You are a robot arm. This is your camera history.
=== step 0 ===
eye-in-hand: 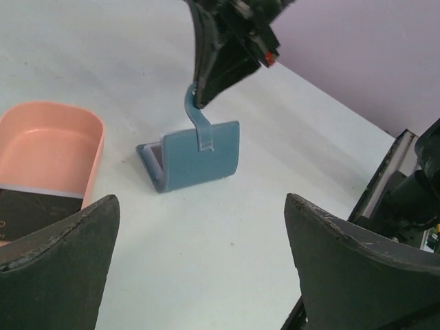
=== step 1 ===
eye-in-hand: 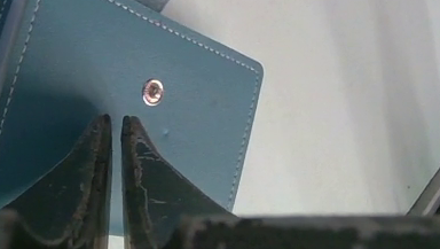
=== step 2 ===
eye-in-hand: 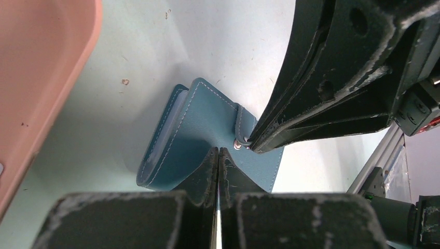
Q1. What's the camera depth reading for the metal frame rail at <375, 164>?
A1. 42.0 centimetres

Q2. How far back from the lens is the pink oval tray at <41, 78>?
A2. 11.1 centimetres

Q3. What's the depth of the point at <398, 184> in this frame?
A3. 51.1 centimetres

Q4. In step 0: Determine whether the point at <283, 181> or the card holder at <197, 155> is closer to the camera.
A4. the card holder at <197, 155>

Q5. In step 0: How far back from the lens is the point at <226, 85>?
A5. 32.0 centimetres

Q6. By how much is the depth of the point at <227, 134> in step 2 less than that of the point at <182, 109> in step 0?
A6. 30.8 centimetres

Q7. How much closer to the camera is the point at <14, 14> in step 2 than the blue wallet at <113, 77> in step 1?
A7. 4.4 centimetres

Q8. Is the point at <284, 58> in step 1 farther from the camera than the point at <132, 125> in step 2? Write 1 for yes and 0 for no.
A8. 1

